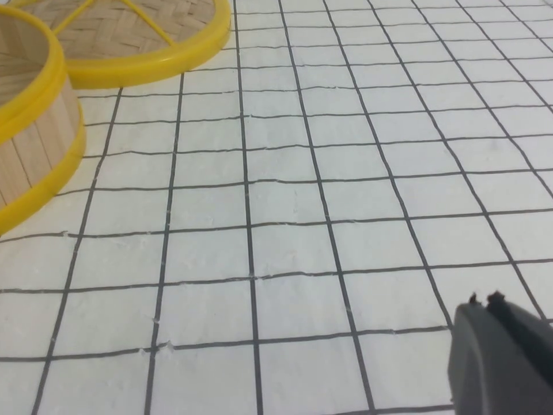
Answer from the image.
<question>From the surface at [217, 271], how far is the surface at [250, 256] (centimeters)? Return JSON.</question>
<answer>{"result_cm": 2.1}</answer>
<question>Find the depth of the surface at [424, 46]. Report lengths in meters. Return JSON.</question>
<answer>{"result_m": 0.494}</answer>
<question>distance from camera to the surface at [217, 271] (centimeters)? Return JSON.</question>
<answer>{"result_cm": 28.5}</answer>
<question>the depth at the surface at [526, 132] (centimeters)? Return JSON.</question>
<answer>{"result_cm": 38.6}</answer>
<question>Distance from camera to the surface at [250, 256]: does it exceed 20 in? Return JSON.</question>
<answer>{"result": false}</answer>
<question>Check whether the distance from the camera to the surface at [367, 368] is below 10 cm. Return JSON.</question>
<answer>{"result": false}</answer>
